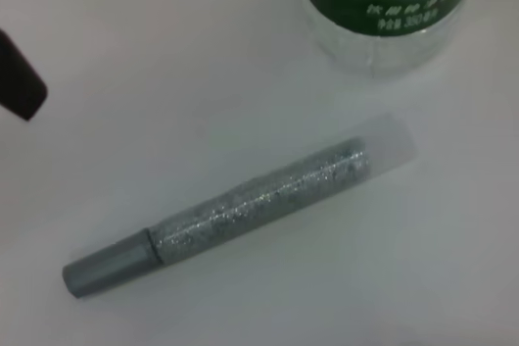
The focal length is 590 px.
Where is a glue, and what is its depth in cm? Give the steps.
Location: (243, 213)
Opposite edges: (67, 286), (368, 154)
Size in pixels = √((368 - 67)² + (286 - 154)²) = 329 px
Actual size ≈ 11.2 cm
Distance = focal length × actual size / size in pixels = 590 × 11.2 / 329 = 20.1 cm
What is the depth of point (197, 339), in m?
0.205
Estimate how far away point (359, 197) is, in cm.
21.4
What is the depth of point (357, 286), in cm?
20.6
